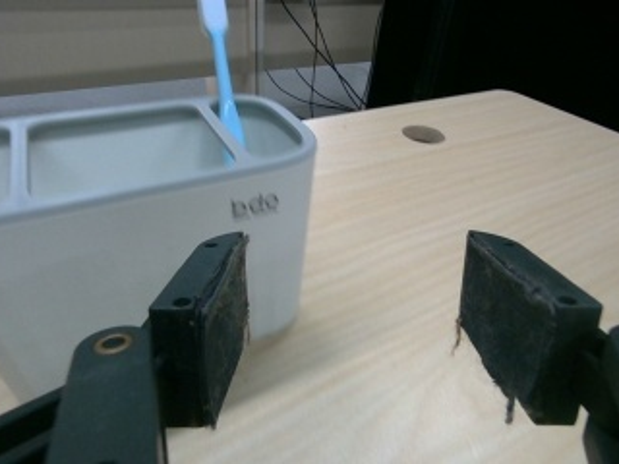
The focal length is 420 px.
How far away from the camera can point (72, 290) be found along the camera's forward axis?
15.7 cm

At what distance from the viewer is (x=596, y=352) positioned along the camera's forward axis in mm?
68

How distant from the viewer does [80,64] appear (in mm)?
1340

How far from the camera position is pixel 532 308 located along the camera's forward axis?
0.07 metres

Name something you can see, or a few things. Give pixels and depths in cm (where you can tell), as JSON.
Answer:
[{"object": "holder", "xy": [107, 240], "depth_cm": 15.2}, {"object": "toothbrush", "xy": [221, 66]}]

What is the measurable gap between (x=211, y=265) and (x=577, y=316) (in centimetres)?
6.6

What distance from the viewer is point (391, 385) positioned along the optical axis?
21.6 centimetres

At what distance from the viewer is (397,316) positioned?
255 millimetres

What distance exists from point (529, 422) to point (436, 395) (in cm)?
4.6

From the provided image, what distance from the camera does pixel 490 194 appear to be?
0.38 meters

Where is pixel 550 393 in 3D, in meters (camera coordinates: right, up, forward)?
(0.042, -0.028, 0.071)

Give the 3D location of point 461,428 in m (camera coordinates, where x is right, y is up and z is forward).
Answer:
(0.073, -0.095, 0.199)

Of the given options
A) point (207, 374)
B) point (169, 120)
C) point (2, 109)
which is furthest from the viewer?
point (2, 109)

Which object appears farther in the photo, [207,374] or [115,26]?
[115,26]

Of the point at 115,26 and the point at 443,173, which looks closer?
the point at 443,173

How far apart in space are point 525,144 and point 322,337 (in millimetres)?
375

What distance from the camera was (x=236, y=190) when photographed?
0.540 ft
